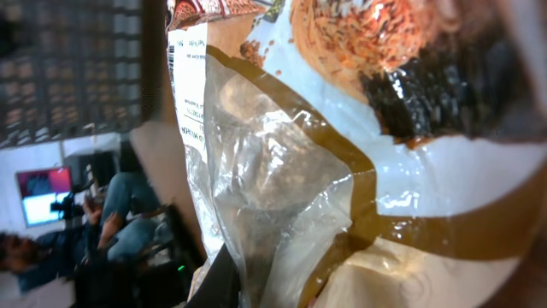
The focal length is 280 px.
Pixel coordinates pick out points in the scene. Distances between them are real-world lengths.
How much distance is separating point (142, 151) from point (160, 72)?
27.9cm

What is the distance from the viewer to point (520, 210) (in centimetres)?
8.7

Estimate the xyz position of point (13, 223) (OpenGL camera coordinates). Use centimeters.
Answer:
(-223.7, -61.6, -238.6)

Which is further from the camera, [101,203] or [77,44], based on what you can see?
[101,203]

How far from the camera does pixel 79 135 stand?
462 millimetres

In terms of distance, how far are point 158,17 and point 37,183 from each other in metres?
2.849

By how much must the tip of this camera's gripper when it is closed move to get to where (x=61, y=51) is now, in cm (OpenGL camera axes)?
(-30.1, 18.0, -30.1)

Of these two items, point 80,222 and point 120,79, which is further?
point 80,222

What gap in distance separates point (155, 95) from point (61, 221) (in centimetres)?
239.3

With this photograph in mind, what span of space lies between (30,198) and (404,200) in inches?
128.09

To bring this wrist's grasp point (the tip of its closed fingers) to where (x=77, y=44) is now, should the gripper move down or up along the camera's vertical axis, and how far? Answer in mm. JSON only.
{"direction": "up", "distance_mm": 193}

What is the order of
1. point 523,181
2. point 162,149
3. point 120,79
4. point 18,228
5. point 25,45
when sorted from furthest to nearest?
1. point 18,228
2. point 162,149
3. point 120,79
4. point 25,45
5. point 523,181

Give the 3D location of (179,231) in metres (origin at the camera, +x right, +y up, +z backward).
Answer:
(-0.155, -0.132, -0.466)

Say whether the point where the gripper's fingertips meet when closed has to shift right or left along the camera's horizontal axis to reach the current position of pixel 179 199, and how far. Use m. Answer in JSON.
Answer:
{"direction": "left", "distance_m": 0.164}

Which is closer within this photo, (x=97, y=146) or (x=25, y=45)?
(x=25, y=45)

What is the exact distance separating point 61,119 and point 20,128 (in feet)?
0.166

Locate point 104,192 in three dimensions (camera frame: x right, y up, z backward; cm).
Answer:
(-143.8, -34.8, -238.2)

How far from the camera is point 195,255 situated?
42.5 centimetres

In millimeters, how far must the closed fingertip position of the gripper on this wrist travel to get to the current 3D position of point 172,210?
455

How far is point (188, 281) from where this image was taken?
396mm

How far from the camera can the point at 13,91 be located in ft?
1.254

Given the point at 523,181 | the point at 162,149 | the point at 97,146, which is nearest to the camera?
the point at 523,181

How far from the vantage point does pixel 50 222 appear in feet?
8.030

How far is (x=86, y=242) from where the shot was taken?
72.54 inches

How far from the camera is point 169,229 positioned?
46.6 cm

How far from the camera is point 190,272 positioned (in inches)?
15.75

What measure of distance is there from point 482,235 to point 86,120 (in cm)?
53.4
